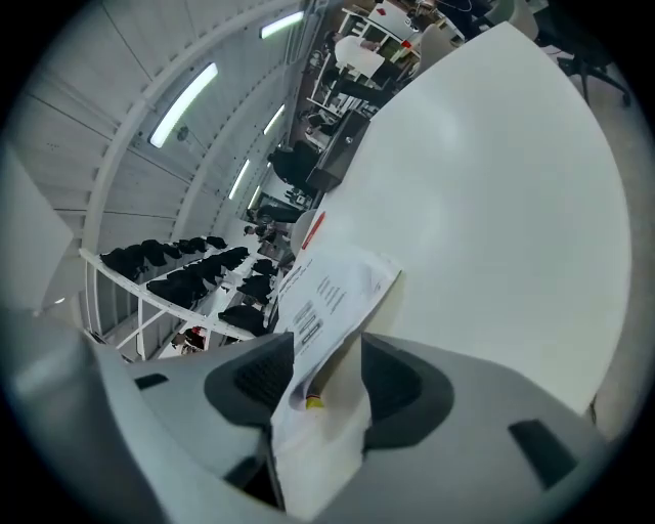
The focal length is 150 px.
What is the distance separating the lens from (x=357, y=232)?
0.21m

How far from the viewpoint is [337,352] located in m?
0.14

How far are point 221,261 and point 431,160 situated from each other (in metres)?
1.52

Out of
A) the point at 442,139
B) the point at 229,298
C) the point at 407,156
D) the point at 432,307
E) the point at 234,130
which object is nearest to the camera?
the point at 432,307

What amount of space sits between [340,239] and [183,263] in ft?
4.85

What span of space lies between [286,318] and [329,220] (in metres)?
0.23

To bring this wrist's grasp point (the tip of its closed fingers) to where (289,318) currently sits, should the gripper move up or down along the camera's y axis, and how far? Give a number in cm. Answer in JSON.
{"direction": "down", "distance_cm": 2.6}

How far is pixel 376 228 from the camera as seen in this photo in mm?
170

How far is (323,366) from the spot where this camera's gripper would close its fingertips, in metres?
0.07

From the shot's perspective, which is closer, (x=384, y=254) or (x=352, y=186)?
(x=384, y=254)

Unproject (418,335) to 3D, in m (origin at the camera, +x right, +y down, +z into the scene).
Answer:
(0.057, 0.048, 0.082)

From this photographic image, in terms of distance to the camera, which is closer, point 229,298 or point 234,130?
point 229,298

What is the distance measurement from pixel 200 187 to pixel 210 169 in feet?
1.71

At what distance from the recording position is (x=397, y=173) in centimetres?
16.7

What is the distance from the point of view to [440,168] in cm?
10.8

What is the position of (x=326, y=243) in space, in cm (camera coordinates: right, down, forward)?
(0.0, -3.0, 29.8)

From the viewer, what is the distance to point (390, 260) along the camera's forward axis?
0.13 m

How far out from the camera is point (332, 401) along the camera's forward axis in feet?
0.37

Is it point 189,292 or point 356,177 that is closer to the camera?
point 356,177

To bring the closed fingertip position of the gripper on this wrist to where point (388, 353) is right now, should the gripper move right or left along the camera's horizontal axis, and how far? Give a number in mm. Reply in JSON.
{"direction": "right", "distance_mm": 40}

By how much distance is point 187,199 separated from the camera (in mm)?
2242

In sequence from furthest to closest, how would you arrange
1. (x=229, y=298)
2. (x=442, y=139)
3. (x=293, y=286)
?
(x=229, y=298), (x=293, y=286), (x=442, y=139)

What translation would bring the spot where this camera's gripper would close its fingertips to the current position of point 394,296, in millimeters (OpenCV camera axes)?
(59, -24, 5)

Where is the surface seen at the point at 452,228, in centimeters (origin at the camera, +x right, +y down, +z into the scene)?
(8.5, -2.0, 8.6)

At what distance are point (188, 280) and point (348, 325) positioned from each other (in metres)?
0.93

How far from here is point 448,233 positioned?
88 millimetres

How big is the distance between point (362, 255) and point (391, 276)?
0.05m
